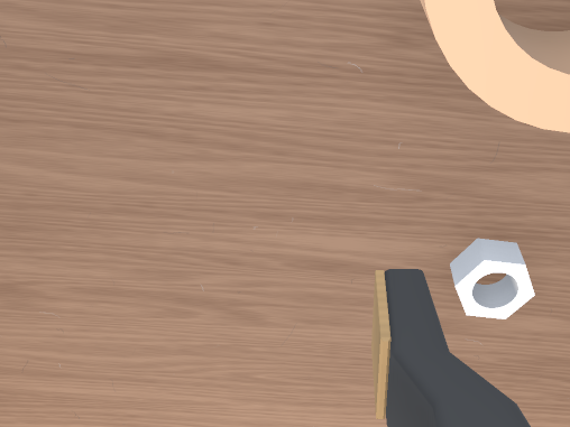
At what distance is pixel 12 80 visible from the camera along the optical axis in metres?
0.266

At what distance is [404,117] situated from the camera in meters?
0.261

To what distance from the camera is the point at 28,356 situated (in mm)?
350

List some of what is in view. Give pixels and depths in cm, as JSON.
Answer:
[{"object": "nut", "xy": [496, 293], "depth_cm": 29.7}]

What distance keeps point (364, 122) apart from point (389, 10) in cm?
4.6

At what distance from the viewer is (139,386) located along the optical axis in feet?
1.170

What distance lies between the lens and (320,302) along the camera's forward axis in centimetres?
31.6

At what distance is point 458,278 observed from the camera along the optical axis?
0.285 m

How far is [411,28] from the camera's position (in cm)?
24.2

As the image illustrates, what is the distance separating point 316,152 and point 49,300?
15.5 centimetres

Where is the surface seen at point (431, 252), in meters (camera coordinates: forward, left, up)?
(0.296, -0.068, -0.018)

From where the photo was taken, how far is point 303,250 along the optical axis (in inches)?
11.83

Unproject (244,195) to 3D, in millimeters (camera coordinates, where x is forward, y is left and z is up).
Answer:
(287, 18, 8)

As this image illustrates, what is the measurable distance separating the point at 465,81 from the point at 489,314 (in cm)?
13.2

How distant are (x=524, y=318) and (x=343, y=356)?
0.094m
